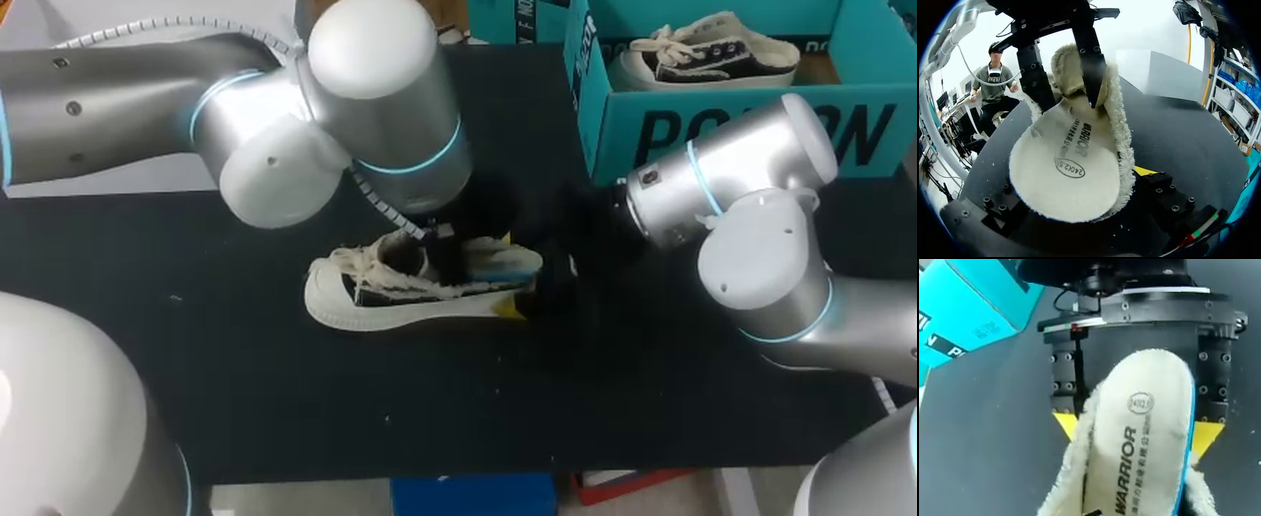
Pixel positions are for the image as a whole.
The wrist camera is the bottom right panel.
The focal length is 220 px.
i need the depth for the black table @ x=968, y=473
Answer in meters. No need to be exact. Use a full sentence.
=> Looking through the camera, the black table @ x=968, y=473 is about 0.23 meters away.
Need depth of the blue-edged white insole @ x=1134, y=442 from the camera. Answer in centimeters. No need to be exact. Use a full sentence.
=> The blue-edged white insole @ x=1134, y=442 is at a depth of 11 centimeters.
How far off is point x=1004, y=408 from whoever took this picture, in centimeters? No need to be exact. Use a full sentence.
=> From the lens, point x=1004, y=408 is about 24 centimeters away.
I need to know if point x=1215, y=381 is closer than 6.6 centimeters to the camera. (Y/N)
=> N
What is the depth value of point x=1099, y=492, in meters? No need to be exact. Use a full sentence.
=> Point x=1099, y=492 is at a depth of 0.11 meters.
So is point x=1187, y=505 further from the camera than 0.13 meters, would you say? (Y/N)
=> N
